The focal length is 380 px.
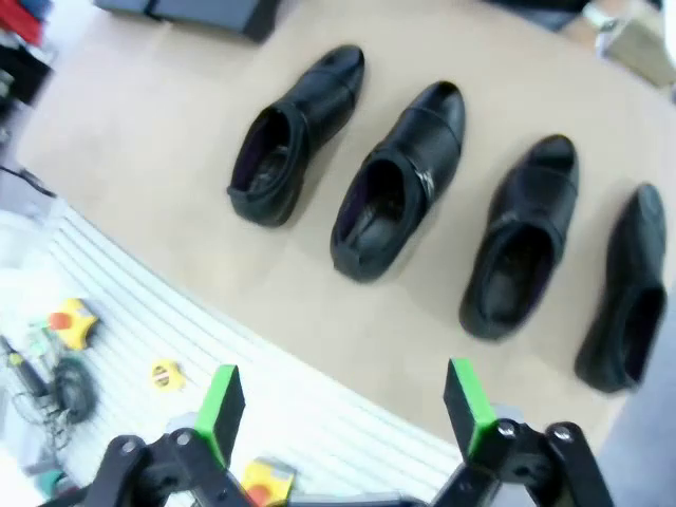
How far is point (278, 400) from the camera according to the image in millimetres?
583

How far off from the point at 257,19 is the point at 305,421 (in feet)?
2.015

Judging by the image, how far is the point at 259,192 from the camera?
1.275ft

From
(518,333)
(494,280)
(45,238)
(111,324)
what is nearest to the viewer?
(494,280)

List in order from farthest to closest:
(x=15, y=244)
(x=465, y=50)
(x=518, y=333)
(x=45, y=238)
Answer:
(x=15, y=244) > (x=45, y=238) > (x=465, y=50) > (x=518, y=333)

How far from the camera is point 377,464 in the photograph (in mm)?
539

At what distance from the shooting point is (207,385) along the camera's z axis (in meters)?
0.609

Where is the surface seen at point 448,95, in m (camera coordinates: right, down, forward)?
(0.132, -0.198, 0.424)

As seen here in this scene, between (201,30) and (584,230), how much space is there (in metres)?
0.663

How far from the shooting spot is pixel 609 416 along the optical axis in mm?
371

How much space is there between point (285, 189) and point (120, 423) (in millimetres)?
595

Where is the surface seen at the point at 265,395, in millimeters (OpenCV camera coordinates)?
(-119, 220, 588)

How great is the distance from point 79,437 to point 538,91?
1.068 metres

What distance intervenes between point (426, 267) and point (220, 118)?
0.354 m

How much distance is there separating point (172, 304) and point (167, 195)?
0.221 meters

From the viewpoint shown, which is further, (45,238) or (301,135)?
(45,238)

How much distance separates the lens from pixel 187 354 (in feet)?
2.046

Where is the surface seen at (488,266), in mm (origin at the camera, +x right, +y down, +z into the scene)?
(145, 7, 357)

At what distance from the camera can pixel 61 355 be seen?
2.135 feet

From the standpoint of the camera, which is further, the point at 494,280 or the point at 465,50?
the point at 465,50

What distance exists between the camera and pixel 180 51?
549 millimetres

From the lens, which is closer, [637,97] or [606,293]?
[606,293]

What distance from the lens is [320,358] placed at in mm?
446
